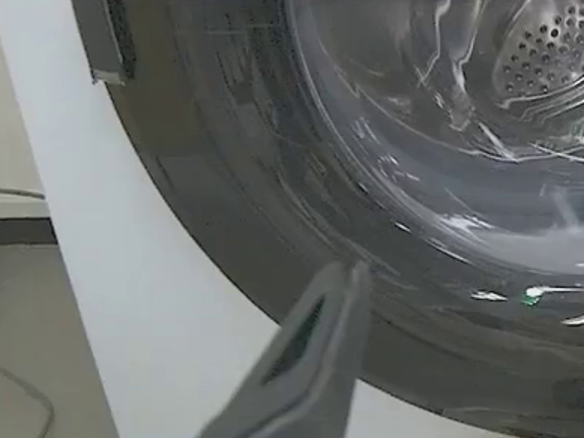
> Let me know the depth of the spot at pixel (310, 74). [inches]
18.1 in
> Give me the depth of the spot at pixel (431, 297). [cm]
46.5 cm
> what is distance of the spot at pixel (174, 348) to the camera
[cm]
55.9 cm
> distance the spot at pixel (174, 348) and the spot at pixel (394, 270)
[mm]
180 mm
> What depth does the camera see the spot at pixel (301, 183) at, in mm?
458 mm
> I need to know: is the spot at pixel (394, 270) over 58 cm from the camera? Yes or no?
No
